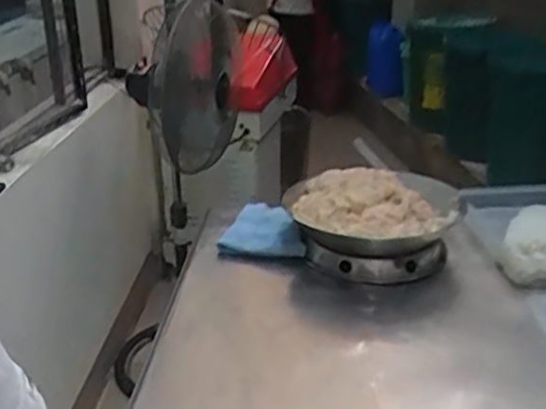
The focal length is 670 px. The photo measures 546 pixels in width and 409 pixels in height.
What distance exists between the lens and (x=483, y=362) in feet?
2.852

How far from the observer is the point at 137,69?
1930 millimetres

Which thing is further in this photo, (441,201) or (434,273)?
(441,201)

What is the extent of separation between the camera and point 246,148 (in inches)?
94.50

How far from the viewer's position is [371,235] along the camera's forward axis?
1006 millimetres

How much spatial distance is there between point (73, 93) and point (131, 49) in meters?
0.522

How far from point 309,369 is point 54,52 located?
1.518 metres

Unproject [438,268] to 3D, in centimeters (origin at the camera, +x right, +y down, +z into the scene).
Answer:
(26.1, 10.0, 106.1)

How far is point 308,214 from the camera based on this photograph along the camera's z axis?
105.3cm

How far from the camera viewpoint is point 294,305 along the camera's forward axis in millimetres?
1009

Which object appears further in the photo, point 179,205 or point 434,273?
point 179,205

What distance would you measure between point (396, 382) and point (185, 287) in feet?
1.237

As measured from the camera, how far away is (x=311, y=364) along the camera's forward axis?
86.9 cm

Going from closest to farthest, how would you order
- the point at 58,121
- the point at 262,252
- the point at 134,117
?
the point at 262,252
the point at 58,121
the point at 134,117

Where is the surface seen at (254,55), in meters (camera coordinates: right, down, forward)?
(-0.068, -0.555, 2.505)

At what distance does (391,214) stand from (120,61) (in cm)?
166.3

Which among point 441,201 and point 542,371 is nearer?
point 542,371

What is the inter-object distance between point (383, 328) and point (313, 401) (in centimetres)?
19.7

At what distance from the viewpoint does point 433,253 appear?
1080 mm

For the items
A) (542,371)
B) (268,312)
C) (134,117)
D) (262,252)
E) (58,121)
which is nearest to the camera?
(542,371)

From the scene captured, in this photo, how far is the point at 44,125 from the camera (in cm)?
190.0

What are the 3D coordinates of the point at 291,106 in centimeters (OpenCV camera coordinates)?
(7.6, -41.0, 280.5)

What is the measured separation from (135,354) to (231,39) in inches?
43.52
